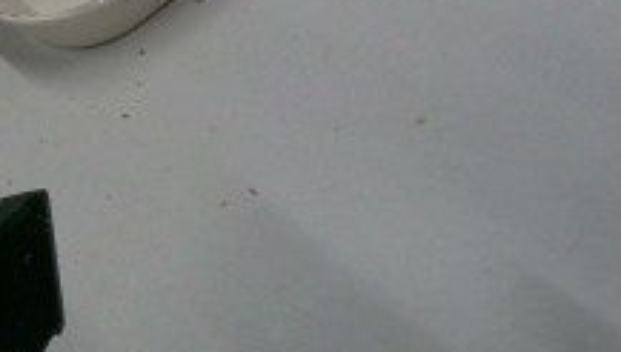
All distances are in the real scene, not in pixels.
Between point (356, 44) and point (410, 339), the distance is 8.1 cm.
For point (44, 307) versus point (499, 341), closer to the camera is point (44, 307).
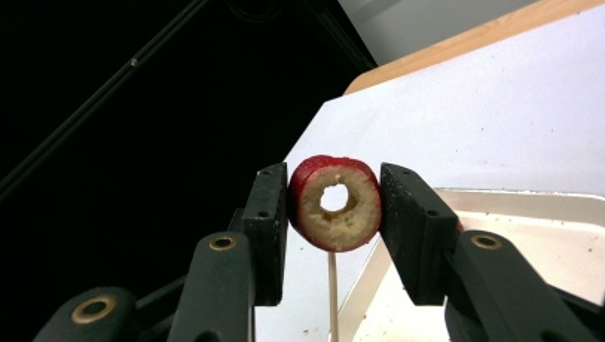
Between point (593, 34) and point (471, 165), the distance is 14.6 cm.
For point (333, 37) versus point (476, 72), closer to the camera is point (476, 72).
